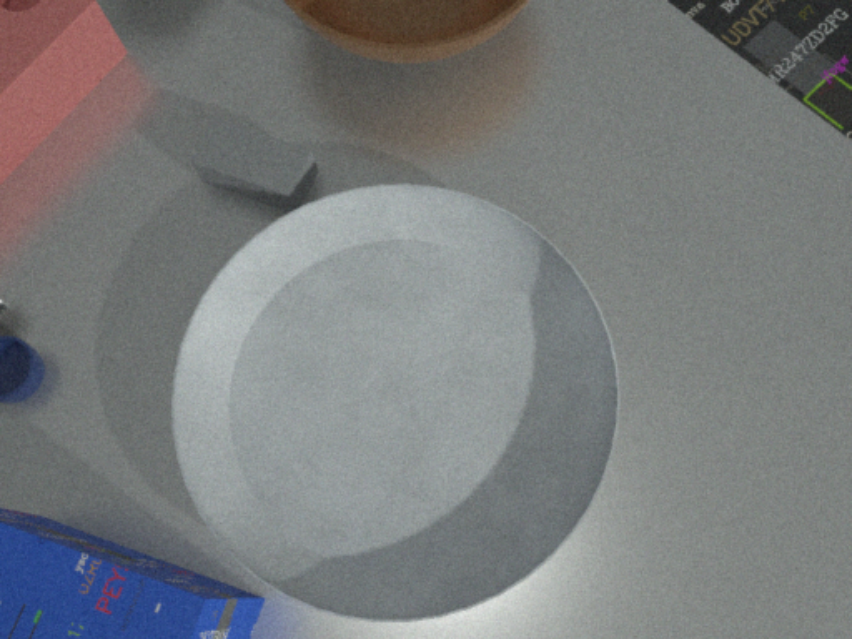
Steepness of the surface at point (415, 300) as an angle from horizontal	0 deg
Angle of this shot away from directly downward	19 deg
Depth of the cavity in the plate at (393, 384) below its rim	2.1 cm
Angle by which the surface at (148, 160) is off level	0 deg
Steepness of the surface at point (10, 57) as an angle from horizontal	0 deg
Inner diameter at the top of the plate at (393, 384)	20.2 cm
